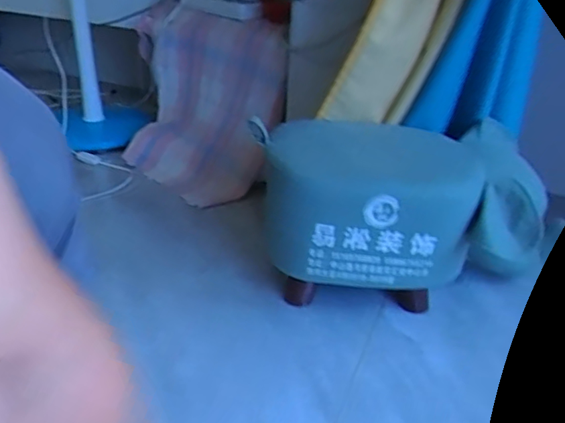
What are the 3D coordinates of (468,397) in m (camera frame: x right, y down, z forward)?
(0.231, 0.232, 0.643)

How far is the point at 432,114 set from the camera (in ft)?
2.803

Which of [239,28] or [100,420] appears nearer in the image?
[100,420]

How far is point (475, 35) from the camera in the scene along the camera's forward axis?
2.594 feet

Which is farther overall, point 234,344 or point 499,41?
point 499,41

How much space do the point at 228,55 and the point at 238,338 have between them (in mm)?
658

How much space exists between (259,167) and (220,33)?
355 millimetres

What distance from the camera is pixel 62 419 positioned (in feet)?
0.783

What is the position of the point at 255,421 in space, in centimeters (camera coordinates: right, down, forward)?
(-3.1, 24.0, 58.6)

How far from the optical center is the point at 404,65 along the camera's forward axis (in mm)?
780

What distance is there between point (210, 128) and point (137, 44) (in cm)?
29.4

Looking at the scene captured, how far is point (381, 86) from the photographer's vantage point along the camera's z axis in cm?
79.7

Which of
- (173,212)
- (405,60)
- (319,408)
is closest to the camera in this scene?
(319,408)

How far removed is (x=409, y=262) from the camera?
686 mm

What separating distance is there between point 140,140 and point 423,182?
0.747 meters

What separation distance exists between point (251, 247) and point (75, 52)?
774 millimetres

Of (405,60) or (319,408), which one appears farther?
(405,60)

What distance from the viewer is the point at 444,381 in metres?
0.663

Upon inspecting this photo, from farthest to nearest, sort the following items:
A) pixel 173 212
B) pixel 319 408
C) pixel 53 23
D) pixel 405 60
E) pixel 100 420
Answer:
pixel 53 23 → pixel 173 212 → pixel 405 60 → pixel 319 408 → pixel 100 420

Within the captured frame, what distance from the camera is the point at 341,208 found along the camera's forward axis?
66.3 centimetres

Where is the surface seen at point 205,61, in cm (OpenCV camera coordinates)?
(-17.4, -33.8, 116.2)

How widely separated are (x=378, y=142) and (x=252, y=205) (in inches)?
12.44

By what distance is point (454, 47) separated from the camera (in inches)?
31.25
